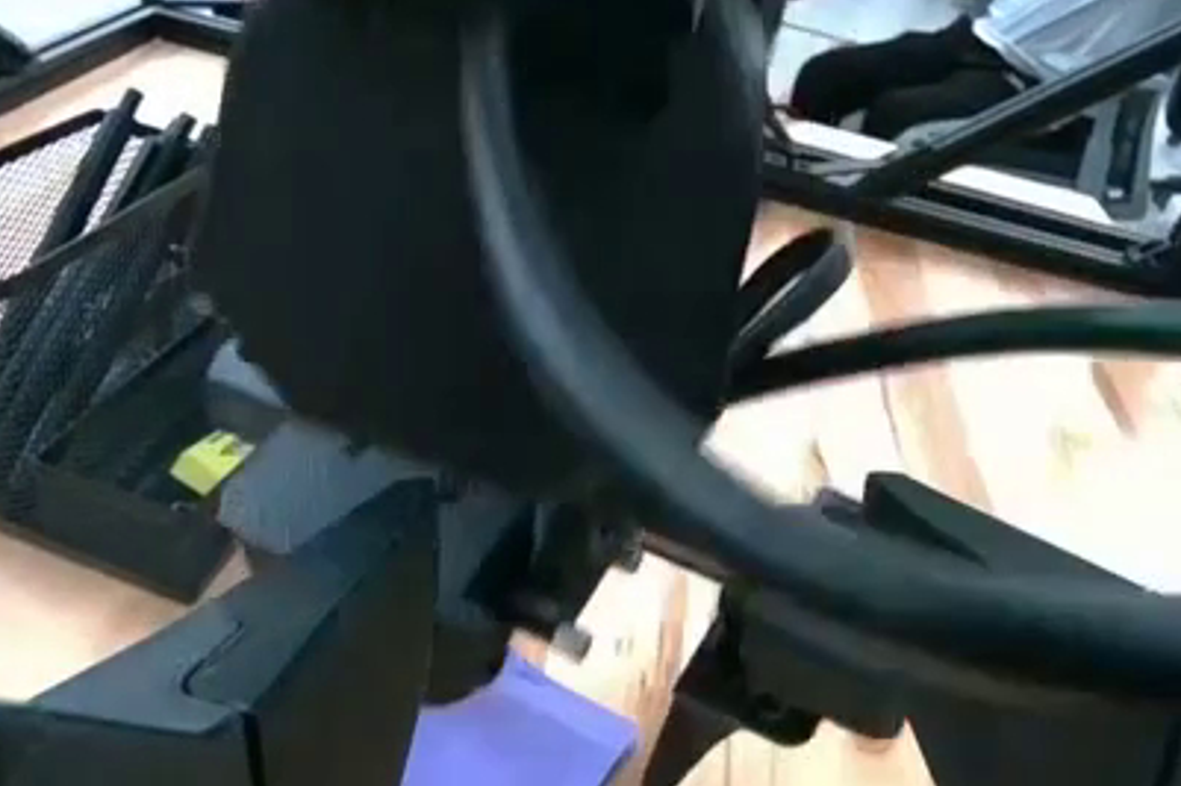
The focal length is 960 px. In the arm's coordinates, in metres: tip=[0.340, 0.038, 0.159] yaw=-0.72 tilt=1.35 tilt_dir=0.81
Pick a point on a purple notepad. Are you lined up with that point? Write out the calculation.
Purple notepad: pixel (519, 749)
Where the gripper would land if lowered straight down: below the image
Error right in the image ≈ 0.007 m
Error up in the image ≈ 0.094 m
Image right, in the arm's axes = (cos(yaw), sin(yaw)) = (cos(-0.72), sin(-0.72)) = (0.752, -0.659)
Image up, in the arm's axes = (-sin(yaw), cos(yaw)) = (0.659, 0.752)
Move = error right × image right + error up × image up = 0.007 × (0.752, -0.659) + 0.094 × (0.659, 0.752) = (0.067, 0.066) m
Target = tip + move = (0.340, 0.038) + (0.067, 0.066) = (0.407, 0.104) m
Distance to move = √(0.067² + 0.066²) = 0.094 m
Lined up (within 0.02 m)? 0.094 ≥ 0.02, so no
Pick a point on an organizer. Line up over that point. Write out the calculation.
Organizer: pixel (16, 337)
Where the gripper would land if lowered straight down: below the image
Error right in the image ≈ -0.155 m
Error up in the image ≈ 0.147 m
Image right, in the arm's axes = (cos(yaw), sin(yaw)) = (cos(-0.72), sin(-0.72)) = (0.752, -0.659)
Image up, in the arm's axes = (-sin(yaw), cos(yaw)) = (0.659, 0.752)
Move = error right × image right + error up × image up = -0.155 × (0.752, -0.659) + 0.147 × (0.659, 0.752) = (-0.020, 0.213) m
Target = tip + move = (0.340, 0.038) + (-0.020, 0.213) = (0.320, 0.251) m
Distance to move = √((-0.020)² + 0.213²) = 0.214 m
Lined up before the move (within 0.02 m)? 0.214 ≥ 0.02, so no
